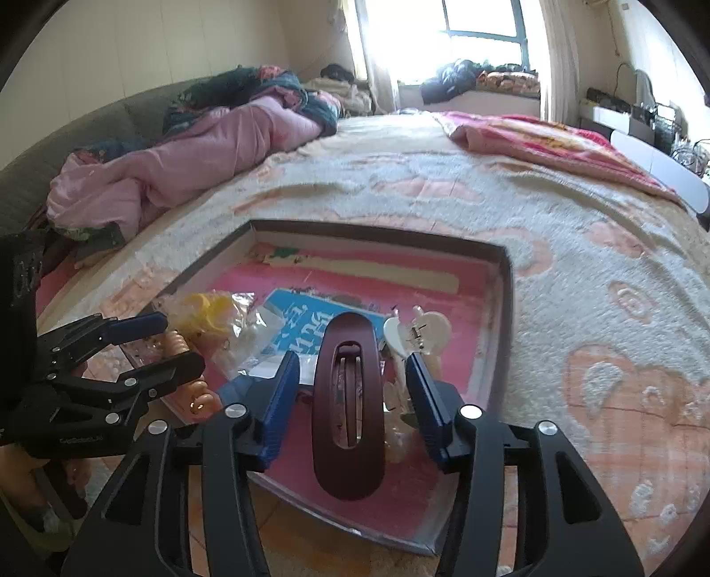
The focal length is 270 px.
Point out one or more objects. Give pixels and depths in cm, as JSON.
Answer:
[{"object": "dark maroon oval hair clip", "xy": [347, 412], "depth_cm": 11.4}]

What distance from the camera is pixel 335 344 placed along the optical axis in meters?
0.15

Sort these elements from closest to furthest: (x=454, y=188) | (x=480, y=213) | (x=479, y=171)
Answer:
(x=480, y=213), (x=454, y=188), (x=479, y=171)

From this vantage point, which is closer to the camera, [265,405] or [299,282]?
[265,405]

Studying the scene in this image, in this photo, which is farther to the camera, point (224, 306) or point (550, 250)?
point (550, 250)

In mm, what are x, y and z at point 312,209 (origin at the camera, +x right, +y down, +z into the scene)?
(-62, -129, 411)

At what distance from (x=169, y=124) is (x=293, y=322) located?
1142mm

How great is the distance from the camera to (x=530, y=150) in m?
0.46

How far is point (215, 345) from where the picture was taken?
7.58 inches

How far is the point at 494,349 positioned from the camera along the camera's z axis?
0.519 ft

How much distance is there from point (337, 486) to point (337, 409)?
0.119ft

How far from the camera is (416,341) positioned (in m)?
0.15

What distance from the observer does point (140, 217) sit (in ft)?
1.87

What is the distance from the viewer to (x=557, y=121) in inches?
59.86

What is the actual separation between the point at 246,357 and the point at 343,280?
0.381 feet

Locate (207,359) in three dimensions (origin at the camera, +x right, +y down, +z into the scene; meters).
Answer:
(-0.117, 0.055, 0.194)

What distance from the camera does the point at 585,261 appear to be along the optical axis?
22.1 cm

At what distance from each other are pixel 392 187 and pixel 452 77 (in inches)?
93.97
